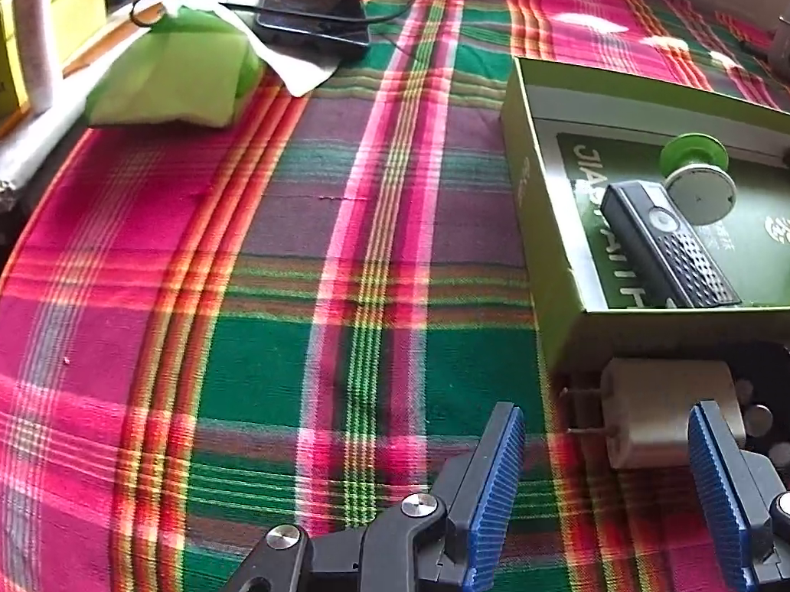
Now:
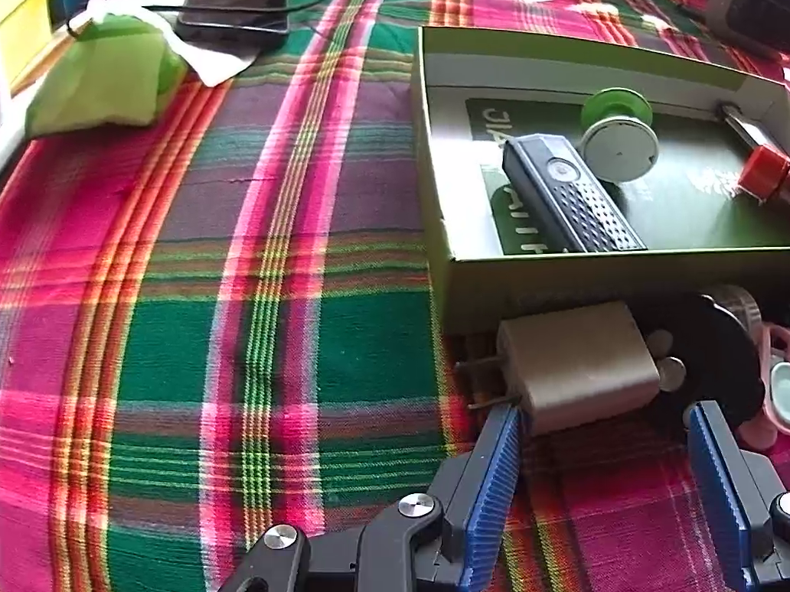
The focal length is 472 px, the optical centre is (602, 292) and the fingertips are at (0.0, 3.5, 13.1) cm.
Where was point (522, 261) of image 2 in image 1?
[640, 313]
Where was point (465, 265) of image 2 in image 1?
[594, 316]
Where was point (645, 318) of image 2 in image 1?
[737, 367]
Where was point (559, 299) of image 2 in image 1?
[665, 347]
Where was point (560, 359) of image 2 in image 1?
[667, 404]
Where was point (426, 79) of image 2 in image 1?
[529, 115]
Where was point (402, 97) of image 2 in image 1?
[492, 126]
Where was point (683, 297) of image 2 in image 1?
[769, 347]
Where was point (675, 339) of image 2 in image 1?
[754, 386]
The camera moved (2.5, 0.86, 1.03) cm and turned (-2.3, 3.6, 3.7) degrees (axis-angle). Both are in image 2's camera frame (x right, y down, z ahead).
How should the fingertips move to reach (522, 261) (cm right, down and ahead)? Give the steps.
Match in image 1: (640, 313)
Lens distortion: small
Corrected for the turn = (640, 313) rotated by (2.3, -3.6, -3.7) degrees = (611, 292)
Parallax in x = 611 - 522 = 89 px
Pixels from centre = 611 - 602 = 9 px
Depth = (focal length × move right - pixels from centre × move ahead) / parallax = (472 × 2.5 - 9 × 1.03) / 89 = (1180 - 9.27) / 89 = 1170.73 / 89 = 13.2 cm
Right of the camera = (x - centre x) × depth / focal length = (522 - 602) × 13.2 / 472 = -2.2 cm
Down from the camera = (y - centre y) × depth / focal length = (261 - 292) × 13.2 / 472 = -0.9 cm
From the fingertips = (right, down, depth) - fingertips = (-2.2, -0.9, 13.2) - (0.0, 3.5, 13.1) = (-2.2, -4.4, 0.1) cm
Between the fingers? no
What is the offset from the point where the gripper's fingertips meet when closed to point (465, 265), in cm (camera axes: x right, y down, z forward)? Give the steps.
Match in image 1: (594, 316)
Lens distortion: small
Corrected for the turn = (594, 316) rotated by (2.3, -3.6, -3.7) degrees = (565, 299)
Parallax in x = 565 - 465 = 100 px
Pixels from centre = 565 - 602 = -37 px
Depth = (focal length × move right - pixels from centre × move ahead) / parallax = (472 × 2.5 - (-37) × 1.03) / 100 = (1180 - (-38.11)) / 100 = 1218.11 / 100 = 12.2 cm
Right of the camera = (x - centre x) × depth / focal length = (465 - 602) × 12.2 / 472 = -3.5 cm
Down from the camera = (y - centre y) × depth / focal length = (265 - 292) × 12.2 / 472 = -0.7 cm
From the fingertips = (right, down, depth) - fingertips = (-3.5, -0.7, 12.2) - (0.0, 3.5, 13.1) = (-3.5, -4.2, -0.9) cm
Between the fingers? no
